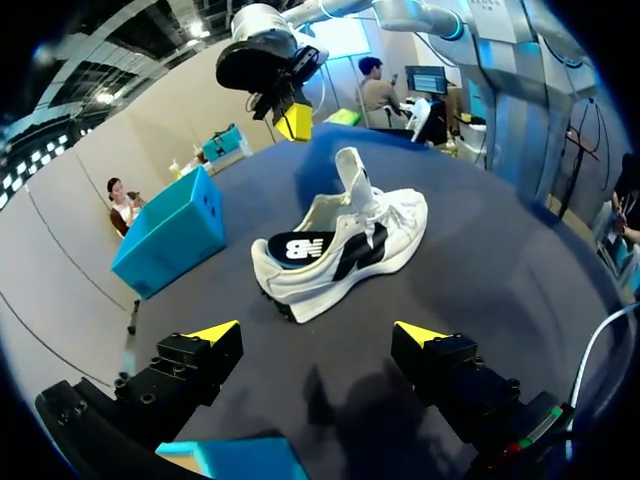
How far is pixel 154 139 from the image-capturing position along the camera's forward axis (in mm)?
1709

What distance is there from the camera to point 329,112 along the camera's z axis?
1979mm

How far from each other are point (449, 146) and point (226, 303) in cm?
279.6

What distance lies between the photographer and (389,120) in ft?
5.496

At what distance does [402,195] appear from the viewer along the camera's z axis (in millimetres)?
299

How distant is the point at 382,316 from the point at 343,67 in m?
2.368

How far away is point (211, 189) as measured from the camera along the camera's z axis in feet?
1.993

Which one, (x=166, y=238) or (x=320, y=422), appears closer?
(x=320, y=422)

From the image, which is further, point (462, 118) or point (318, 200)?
point (462, 118)

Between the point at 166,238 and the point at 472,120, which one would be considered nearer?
the point at 166,238

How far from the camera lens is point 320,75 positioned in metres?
1.677

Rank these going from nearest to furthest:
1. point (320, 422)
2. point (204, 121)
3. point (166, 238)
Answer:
point (320, 422) → point (166, 238) → point (204, 121)

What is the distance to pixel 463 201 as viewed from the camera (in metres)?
0.348

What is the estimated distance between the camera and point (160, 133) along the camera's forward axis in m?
1.700

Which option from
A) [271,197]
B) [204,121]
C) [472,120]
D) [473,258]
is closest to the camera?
[473,258]

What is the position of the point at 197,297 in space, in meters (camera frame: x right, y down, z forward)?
(-0.249, 0.108, 0.377)

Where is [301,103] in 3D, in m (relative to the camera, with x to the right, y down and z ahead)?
(-0.018, -0.149, 0.187)

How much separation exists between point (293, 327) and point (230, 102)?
240.4 cm

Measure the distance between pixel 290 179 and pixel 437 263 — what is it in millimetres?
475

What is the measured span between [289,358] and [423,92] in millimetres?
2916

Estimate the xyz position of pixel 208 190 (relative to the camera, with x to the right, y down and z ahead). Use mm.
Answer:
(-326, -162, 554)

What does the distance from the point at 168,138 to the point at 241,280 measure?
2.506 meters

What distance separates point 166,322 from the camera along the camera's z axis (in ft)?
1.150
